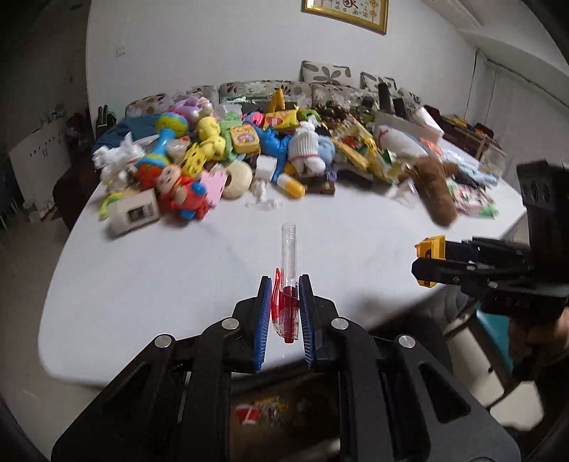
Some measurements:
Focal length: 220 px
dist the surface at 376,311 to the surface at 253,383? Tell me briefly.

Measured point to point, the surface at 376,311 and the surface at 253,383 are 14.0 cm apart.

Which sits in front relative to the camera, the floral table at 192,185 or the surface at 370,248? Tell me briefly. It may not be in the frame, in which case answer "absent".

absent

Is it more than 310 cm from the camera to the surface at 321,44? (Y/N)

N.

